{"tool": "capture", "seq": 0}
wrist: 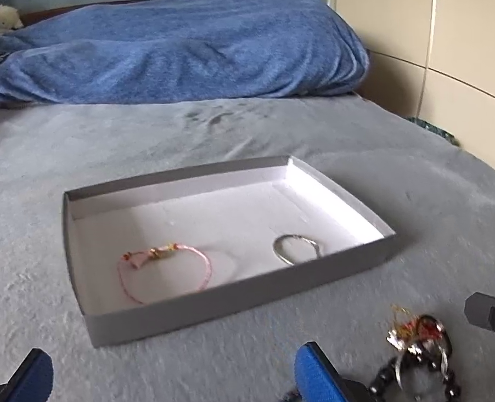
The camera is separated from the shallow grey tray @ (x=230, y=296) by 234 mm.
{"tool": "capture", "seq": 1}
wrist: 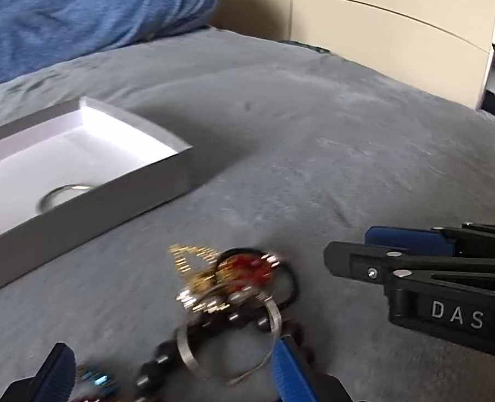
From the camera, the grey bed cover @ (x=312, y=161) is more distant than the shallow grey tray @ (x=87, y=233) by 122 mm.
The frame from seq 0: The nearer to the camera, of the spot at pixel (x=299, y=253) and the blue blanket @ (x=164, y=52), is the spot at pixel (x=299, y=253).
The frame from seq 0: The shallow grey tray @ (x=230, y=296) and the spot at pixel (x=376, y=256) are 162 mm apart.
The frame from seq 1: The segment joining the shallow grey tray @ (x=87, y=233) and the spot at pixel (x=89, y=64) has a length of 630 mm.
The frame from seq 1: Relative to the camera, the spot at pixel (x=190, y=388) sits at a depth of 135 mm.
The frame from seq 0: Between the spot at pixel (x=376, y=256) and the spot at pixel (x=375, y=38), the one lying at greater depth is the spot at pixel (x=375, y=38).
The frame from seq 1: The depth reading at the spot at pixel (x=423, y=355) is 158 mm.
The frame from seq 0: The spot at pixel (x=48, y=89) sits 809 mm from the camera.
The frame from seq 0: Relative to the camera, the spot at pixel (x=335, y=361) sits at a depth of 220 mm.
